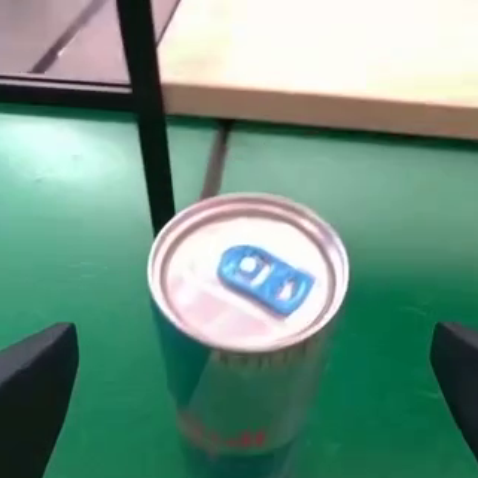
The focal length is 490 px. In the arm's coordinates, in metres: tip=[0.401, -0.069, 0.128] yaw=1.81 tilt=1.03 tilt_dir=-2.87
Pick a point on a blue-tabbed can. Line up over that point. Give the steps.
Blue-tabbed can: pixel (249, 341)
Where the gripper would land: (266, 374)
Offset right in the picture ≈ -0.004 m
Offset up in the picture ≈ 0.004 m
Picture right, in the arm's axes = (cos(yaw), sin(yaw)) = (cos(1.81), sin(1.81)) = (-0.237, 0.972)
Picture up, in the arm's axes = (-sin(yaw), cos(yaw)) = (-0.972, -0.237)
Move = offset right · picture right + offset up · picture up = -0.004 · (-0.237, 0.972) + 0.004 · (-0.972, -0.237) = (-0.003, -0.005) m
New position = tip + move = (0.401, -0.069) + (-0.003, -0.005) = (0.398, -0.074) m
Length of the move = √((-0.003)² + (-0.005)²) = 0.006 m
Lined up before moving (within 0.02 m)? 0.006 < 0.02, so yes
